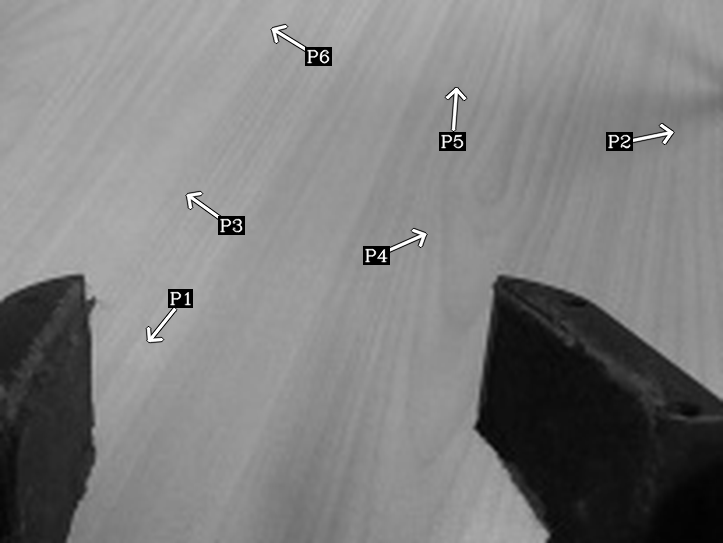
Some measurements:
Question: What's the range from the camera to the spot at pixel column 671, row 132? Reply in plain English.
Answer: The camera is 29.1 cm from the spot at pixel column 671, row 132.

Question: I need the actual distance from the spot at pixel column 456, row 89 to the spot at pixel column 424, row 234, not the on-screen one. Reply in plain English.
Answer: approx 7.7 cm

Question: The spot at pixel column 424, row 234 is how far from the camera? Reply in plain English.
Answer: 24.2 cm from the camera.

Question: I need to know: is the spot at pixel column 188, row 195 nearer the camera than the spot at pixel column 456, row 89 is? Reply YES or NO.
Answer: YES

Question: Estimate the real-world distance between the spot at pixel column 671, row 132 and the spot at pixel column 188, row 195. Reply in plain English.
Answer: About 17.1 cm apart.

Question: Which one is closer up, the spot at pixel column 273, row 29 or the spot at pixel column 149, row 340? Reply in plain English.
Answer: That would be the spot at pixel column 149, row 340.

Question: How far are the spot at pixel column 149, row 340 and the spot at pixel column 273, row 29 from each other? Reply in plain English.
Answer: Just about 15.6 cm.

